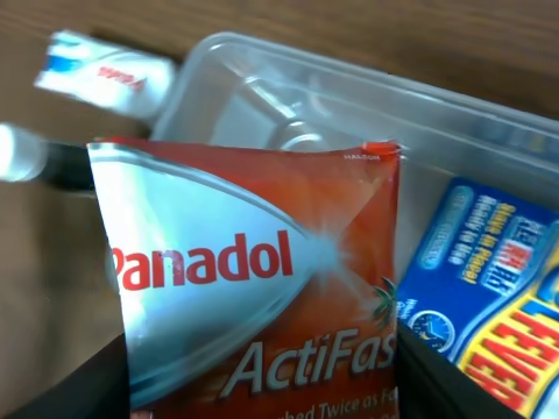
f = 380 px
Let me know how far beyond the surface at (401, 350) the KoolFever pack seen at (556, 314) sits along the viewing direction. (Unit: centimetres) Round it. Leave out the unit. 9
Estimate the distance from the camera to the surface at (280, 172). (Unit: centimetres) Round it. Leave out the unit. 8
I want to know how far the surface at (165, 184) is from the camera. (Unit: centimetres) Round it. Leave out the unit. 7
